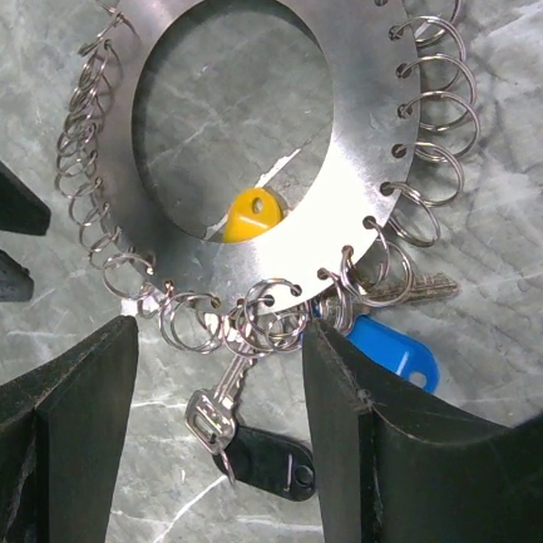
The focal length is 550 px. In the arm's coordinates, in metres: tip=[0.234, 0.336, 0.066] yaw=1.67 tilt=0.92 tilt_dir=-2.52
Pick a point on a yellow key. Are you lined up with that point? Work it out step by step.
Yellow key: at (255, 216)
Spot straight below the gripper: (292, 304)
Error right in the image ≈ -0.018 m
Error up in the image ≈ 0.030 m
Image right, in the arm's axes = (cos(yaw), sin(yaw)) = (cos(1.67), sin(1.67)) = (-0.099, 0.995)
Image up, in the arm's axes = (-sin(yaw), cos(yaw)) = (-0.995, -0.099)
Move = error right × image right + error up × image up = -0.018 × (-0.099, 0.995) + 0.030 × (-0.995, -0.099) = (-0.028, -0.021) m
Goal = tip + move = (0.234, 0.336) + (-0.028, -0.021) = (0.206, 0.315) m
Distance to move = √((-0.028)² + (-0.021)²) = 0.035 m
Lined up (within 0.02 m)? 0.035 ≥ 0.02, so no
